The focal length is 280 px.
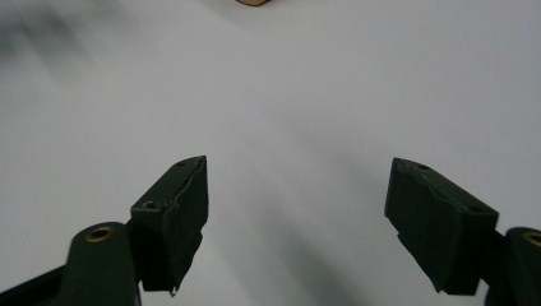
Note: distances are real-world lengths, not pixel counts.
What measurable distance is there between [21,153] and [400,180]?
0.267 meters

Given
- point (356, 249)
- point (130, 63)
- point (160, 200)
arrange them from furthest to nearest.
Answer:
1. point (130, 63)
2. point (356, 249)
3. point (160, 200)

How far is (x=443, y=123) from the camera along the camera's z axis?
182 millimetres

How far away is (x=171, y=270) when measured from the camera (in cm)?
7.0

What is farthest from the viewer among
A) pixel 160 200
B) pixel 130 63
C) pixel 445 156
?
pixel 130 63

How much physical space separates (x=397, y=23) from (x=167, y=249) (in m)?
0.264

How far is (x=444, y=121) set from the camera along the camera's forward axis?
183mm

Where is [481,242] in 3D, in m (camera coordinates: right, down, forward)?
(0.051, 0.022, 0.067)

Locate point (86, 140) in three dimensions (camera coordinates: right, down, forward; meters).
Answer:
(-0.142, -0.009, 0.213)

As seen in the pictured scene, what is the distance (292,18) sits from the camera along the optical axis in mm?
266

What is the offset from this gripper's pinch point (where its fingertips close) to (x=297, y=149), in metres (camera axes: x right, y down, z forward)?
(0.010, -0.009, 0.072)

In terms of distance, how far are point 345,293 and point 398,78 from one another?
158 mm

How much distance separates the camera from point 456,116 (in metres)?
0.184

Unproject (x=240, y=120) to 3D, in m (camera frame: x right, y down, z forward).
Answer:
(-0.022, -0.024, 0.205)

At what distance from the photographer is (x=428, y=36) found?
0.756ft

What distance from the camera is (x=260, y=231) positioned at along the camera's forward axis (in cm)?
15.8

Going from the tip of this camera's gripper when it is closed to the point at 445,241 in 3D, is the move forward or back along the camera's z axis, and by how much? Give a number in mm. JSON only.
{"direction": "back", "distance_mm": 42}

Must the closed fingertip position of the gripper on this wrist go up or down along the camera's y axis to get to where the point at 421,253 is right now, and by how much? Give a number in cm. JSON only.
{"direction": "down", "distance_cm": 2.3}

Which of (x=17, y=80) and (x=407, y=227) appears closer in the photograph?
(x=407, y=227)

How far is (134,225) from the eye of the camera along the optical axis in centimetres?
6.7

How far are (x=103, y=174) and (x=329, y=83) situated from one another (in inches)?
6.99

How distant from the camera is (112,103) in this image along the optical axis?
23.2cm

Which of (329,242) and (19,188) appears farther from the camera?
(19,188)

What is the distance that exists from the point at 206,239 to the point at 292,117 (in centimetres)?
10.0

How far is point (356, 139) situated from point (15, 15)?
1.410 ft

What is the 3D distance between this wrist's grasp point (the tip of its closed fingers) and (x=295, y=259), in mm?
61

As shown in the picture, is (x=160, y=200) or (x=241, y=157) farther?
(x=241, y=157)
